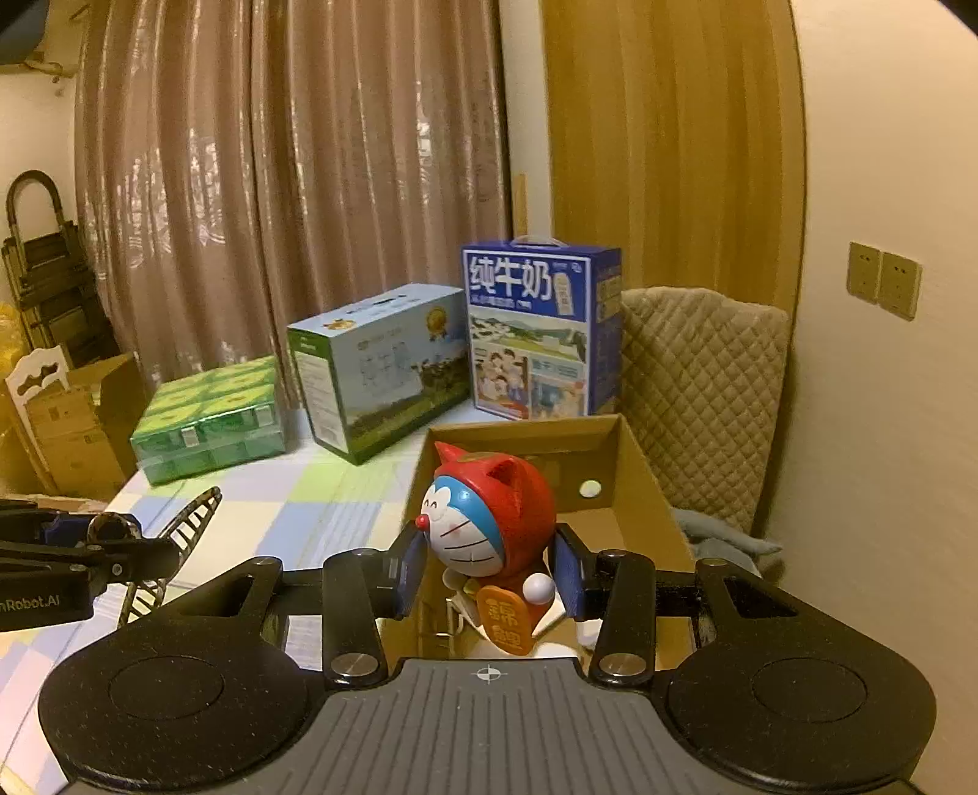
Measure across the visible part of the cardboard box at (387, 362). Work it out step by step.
True size ≈ 21.8 cm
Edges: (366, 300), (411, 430)
Size in pixels = √((411 − 366)² + (430 − 300)²) = 138 px
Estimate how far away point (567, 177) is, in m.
0.644
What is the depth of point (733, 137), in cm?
59.3
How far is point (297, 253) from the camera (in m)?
1.437
